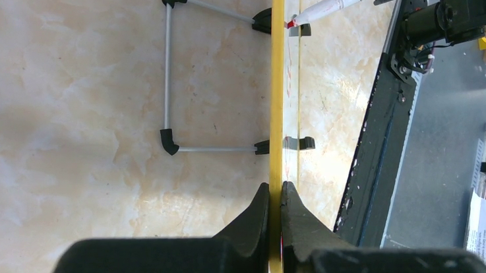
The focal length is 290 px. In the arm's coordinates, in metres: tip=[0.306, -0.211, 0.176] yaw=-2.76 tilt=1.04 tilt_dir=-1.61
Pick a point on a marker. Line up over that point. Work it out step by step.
Marker: pixel (310, 14)
Where the gripper would land: (182, 177)
Error right in the image ≈ 0.022 m
Error up in the image ≈ 0.100 m
Image right, in the arm's axes = (cos(yaw), sin(yaw)) = (cos(-2.76), sin(-2.76)) = (-0.928, -0.372)
Image up, in the arm's axes = (-sin(yaw), cos(yaw)) = (0.372, -0.928)
Move = error right * image right + error up * image up = 0.022 * (-0.928, -0.372) + 0.100 * (0.372, -0.928) = (0.017, -0.101) m
Target = tip + move = (0.306, -0.211) + (0.017, -0.101) = (0.323, -0.312) m
Length of the move = sqrt(0.017^2 + (-0.101)^2) = 0.102 m
Lined up before moving (within 0.02 m)? 0.102 >= 0.02, so no
